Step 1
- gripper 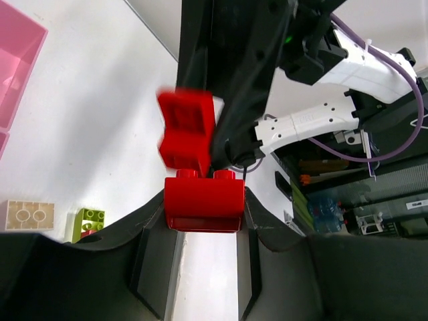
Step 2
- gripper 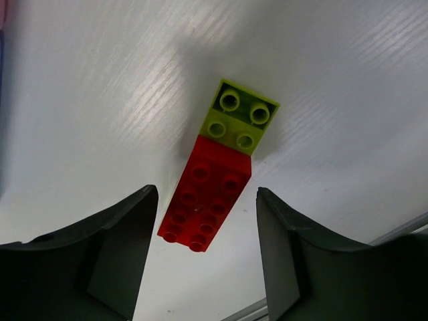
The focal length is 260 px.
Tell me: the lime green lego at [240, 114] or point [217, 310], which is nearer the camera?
the lime green lego at [240, 114]

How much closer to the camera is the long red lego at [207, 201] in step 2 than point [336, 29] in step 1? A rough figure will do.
201 mm

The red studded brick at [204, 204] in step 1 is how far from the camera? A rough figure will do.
101 mm

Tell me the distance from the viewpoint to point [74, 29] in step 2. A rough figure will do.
135 mm

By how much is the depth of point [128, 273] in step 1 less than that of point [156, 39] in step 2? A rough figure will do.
67 mm

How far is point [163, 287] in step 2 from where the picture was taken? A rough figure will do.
247 mm

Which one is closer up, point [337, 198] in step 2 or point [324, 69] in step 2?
point [324, 69] in step 2

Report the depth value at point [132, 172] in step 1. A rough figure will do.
446 mm

